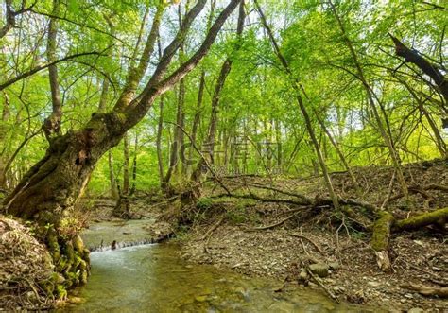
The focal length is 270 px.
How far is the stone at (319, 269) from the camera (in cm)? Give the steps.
Edges: (309, 268), (328, 268)
True size ≈ 32.1 cm
Size in pixels = 328 - 309 = 19 px
Depth = focal length × true size / size in pixels = 270 × 32.1 / 19 = 456.2 cm
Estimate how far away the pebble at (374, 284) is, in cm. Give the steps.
Edges: (367, 284), (381, 284)
True size ≈ 20.3 cm
Size in pixels = 381 - 367 = 14 px
Depth = focal length × true size / size in pixels = 270 × 20.3 / 14 = 391.5 cm
